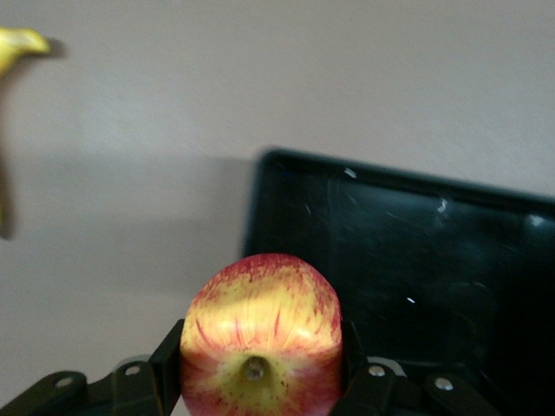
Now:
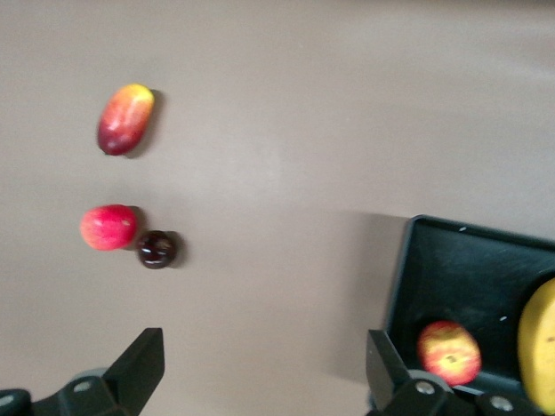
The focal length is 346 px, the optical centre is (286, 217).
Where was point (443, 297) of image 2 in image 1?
[331, 277]
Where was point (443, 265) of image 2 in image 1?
[330, 231]
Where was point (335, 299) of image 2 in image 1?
[178, 291]
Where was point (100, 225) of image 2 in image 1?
out of view
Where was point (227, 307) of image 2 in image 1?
[11, 317]
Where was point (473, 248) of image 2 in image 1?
[371, 204]
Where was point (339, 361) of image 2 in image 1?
hidden
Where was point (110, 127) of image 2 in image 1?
out of view
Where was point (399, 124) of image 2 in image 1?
[257, 9]
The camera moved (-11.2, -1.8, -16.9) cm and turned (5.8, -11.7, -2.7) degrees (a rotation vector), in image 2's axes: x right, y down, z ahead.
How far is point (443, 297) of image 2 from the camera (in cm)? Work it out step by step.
Same point in image 1: (331, 277)
Lens distortion: small
Without the rotation = (331, 277) rotated by (-5.8, 11.7, 2.7) degrees = (404, 322)
Shift in x = 404 - 443 = -39 px
Pixels from centre = 404 - 286 = 118 px
Depth = (focal length × move right - pixels from centre × move ahead) / shift = (346 × (-11.2) - 118 × (-16.9)) / (-39) = (-3875.2 - (-1994.2)) / (-39) = -1881 / (-39) = 48.2 cm
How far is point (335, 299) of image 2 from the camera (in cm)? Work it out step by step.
Same point in image 1: (178, 291)
Lens distortion: small
Without the rotation = (178, 291) rotated by (-5.8, 11.7, 2.7) degrees = (246, 321)
Shift in x = 246 - 335 = -89 px
Pixels from centre = 246 - 286 = -40 px
Depth = (focal length × move right - pixels from centre × move ahead) / shift = (346 × (-11.2) - (-40) × (-16.9)) / (-89) = (-3875.2 - 676) / (-89) = -4551.2 / (-89) = 51.1 cm
